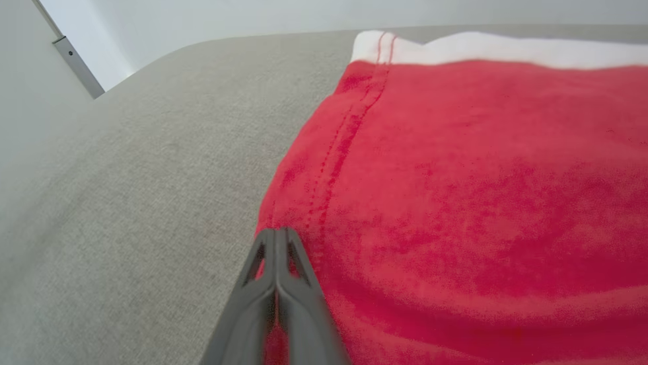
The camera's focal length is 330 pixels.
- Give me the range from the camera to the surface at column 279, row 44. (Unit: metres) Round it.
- 0.36 m
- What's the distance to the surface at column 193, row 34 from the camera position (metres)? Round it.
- 0.78 m
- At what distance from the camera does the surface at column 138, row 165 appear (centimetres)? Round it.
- 25 cm
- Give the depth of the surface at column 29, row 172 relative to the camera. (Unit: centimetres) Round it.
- 34 cm
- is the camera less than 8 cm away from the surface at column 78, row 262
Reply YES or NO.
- NO
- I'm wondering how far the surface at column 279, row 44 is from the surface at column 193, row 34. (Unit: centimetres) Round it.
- 53 cm
